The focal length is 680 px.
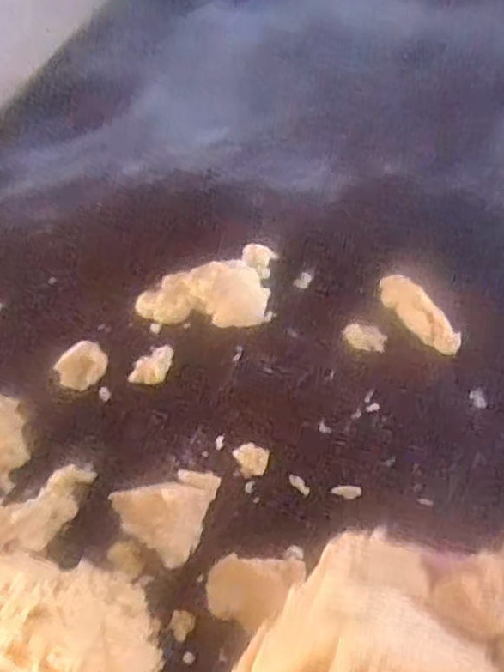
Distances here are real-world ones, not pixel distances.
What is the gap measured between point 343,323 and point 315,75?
0.353 m

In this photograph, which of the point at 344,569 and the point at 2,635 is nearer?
the point at 344,569

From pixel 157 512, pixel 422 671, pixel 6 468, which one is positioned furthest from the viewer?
pixel 6 468

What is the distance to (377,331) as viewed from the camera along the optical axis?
56.3 cm

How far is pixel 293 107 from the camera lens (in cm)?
74.5

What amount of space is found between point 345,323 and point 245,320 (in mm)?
85

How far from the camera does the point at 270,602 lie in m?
0.437

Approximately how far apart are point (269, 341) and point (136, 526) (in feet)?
0.626

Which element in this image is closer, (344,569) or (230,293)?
(344,569)

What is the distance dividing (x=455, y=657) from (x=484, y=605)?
2.9cm

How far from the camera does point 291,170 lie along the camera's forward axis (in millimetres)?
770

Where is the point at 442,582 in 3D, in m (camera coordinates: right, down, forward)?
(0.091, 0.117, 0.321)

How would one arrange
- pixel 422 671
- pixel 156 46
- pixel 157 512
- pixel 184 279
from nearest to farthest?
pixel 422 671 → pixel 157 512 → pixel 184 279 → pixel 156 46

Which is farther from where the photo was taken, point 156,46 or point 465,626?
point 156,46

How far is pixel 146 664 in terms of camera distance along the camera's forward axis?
43.2cm

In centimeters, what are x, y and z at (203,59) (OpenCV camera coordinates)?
(-5.6, -32.7, 79.5)

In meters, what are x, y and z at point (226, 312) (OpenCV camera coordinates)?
(-0.022, -0.020, 0.582)

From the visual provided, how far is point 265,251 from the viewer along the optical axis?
61.8 centimetres

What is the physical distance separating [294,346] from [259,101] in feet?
1.143

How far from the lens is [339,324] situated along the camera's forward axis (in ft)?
1.878

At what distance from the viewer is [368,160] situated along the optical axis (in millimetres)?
732

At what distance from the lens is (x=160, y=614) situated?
467 mm

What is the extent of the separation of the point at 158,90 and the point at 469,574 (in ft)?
2.316
